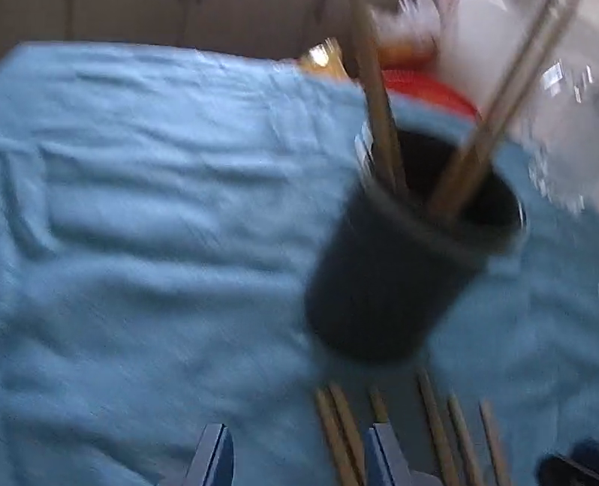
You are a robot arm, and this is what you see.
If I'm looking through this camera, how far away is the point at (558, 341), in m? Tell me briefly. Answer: The point at (558, 341) sits 0.296 m from the camera.
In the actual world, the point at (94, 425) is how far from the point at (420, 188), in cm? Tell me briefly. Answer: As the crow flies, the point at (94, 425) to the point at (420, 188) is 19.1 cm.
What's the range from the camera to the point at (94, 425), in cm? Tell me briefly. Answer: The point at (94, 425) lies at roughly 17.0 cm from the camera.
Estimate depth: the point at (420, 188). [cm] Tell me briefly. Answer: The distance from the camera to the point at (420, 188) is 23.0 cm.
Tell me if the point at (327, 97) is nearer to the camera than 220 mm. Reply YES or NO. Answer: NO.
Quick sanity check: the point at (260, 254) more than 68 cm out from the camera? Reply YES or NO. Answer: NO.
